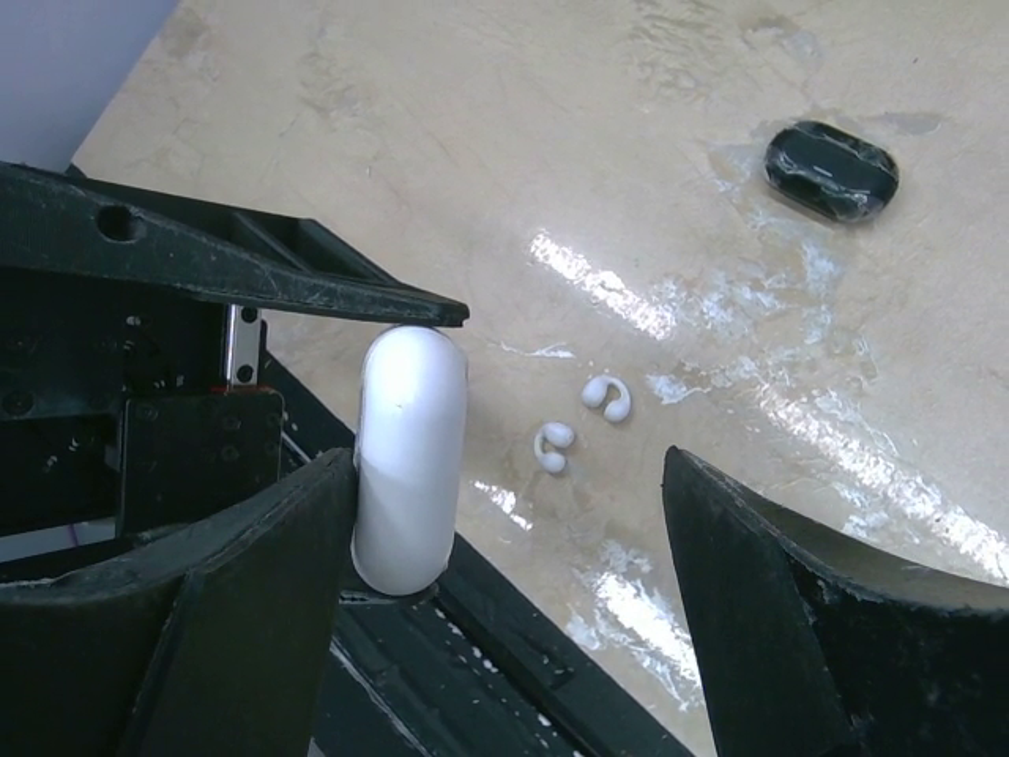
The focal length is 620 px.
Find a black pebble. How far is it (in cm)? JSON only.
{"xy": [822, 166], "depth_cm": 31.1}
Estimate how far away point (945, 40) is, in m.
0.324
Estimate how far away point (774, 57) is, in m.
0.352
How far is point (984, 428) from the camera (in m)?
0.288
